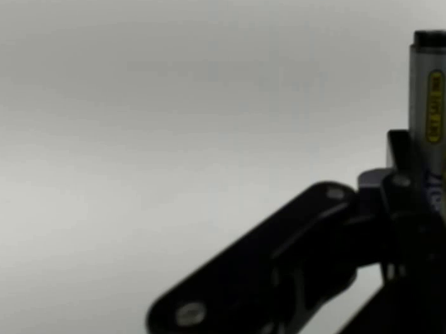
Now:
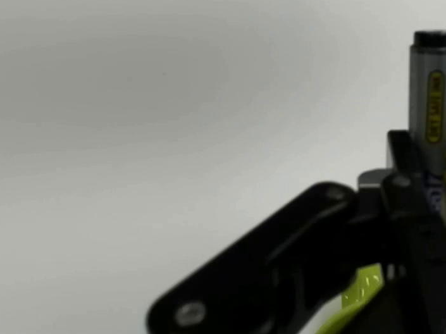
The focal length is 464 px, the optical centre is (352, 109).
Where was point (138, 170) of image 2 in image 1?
[214, 182]
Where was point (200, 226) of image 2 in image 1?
hidden
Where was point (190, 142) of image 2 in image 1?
[264, 169]
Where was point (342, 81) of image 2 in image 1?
hidden
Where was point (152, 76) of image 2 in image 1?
[251, 94]
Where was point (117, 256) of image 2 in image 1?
[175, 257]
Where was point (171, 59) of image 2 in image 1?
[272, 81]
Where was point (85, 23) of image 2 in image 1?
[210, 27]
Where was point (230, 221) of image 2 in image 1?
hidden
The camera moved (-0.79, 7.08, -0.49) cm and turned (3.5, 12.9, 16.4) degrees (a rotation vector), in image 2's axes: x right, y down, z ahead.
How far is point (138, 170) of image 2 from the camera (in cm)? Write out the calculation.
In image 1: (214, 182)
Lens distortion: small
With the camera's turn undone = (214, 182) rotated by (-3.5, -12.9, -16.4) degrees = (123, 276)
Shift in y = 276 − 170 = 106 px
Pixels from centre = 276 − 109 = 167 px
Depth = (focal length × move down − pixels from centre × move ahead) ÷ shift = (464 × 7.08 − 167 × (-0.49)) ÷ 106 = (3285.12 − (-81.83)) ÷ 106 = 3366.95 ÷ 106 = 31.8 cm
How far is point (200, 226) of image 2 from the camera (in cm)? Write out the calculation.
In image 1: hidden, so can't triangulate
Depth by eye ≈ 30.6 cm
